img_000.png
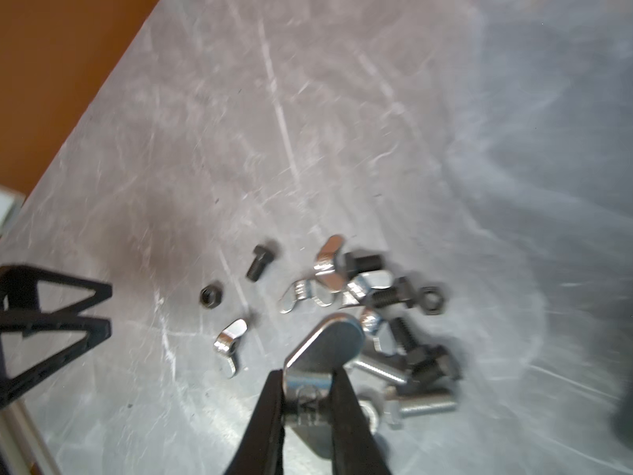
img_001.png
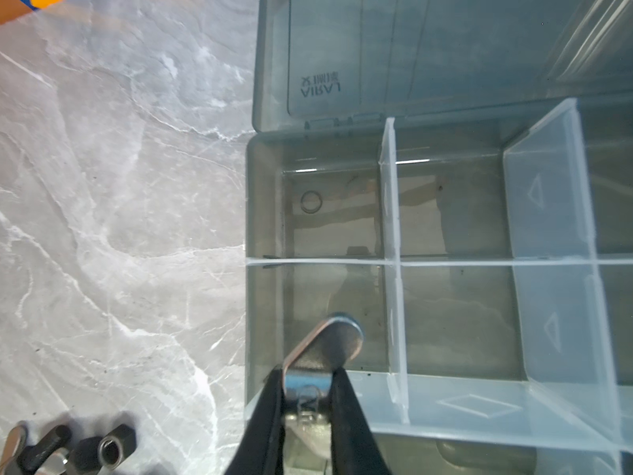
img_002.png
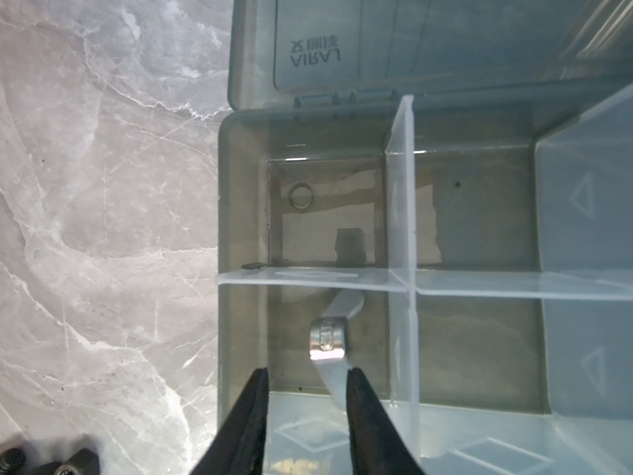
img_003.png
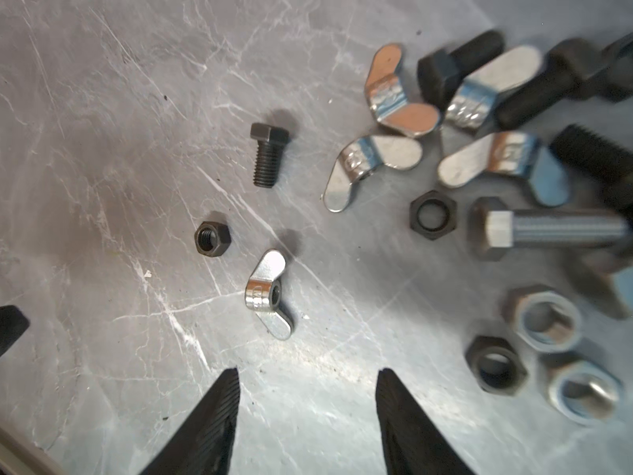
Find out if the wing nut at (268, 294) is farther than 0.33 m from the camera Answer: no
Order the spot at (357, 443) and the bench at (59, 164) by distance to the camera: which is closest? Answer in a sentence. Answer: It's the spot at (357, 443).
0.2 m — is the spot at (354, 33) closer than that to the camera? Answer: yes
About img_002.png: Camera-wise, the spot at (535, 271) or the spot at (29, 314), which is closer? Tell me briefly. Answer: Should be the spot at (535, 271).
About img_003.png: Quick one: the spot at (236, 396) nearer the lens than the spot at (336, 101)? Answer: yes
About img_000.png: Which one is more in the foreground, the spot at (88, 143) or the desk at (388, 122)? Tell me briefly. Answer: Should be the desk at (388, 122).
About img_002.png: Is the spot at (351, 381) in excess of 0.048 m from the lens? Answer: yes
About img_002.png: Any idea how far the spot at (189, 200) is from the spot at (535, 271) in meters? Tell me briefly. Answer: Straight line: 0.194 m.
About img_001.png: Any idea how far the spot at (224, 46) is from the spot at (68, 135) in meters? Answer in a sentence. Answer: It comes to 0.158 m.
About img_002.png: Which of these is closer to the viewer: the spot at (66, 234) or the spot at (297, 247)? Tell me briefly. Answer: Closer: the spot at (297, 247)
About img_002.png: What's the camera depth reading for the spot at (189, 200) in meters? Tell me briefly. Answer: Roughly 0.164 m.
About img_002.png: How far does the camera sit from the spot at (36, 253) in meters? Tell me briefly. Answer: Looks like 0.179 m.
